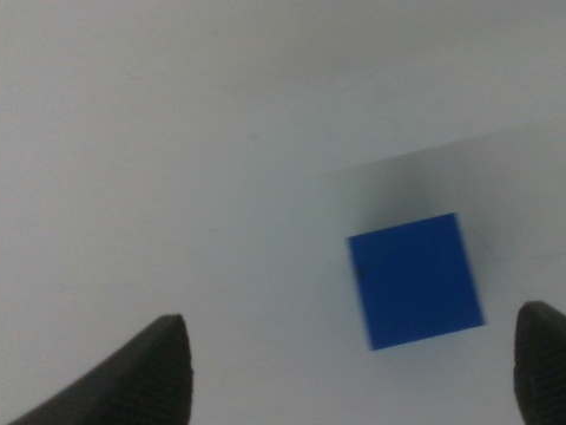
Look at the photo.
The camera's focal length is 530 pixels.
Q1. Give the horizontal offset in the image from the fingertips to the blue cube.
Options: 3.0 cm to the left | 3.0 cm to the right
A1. 3.0 cm to the right

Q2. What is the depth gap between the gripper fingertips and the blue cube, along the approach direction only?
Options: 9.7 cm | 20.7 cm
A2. 9.7 cm

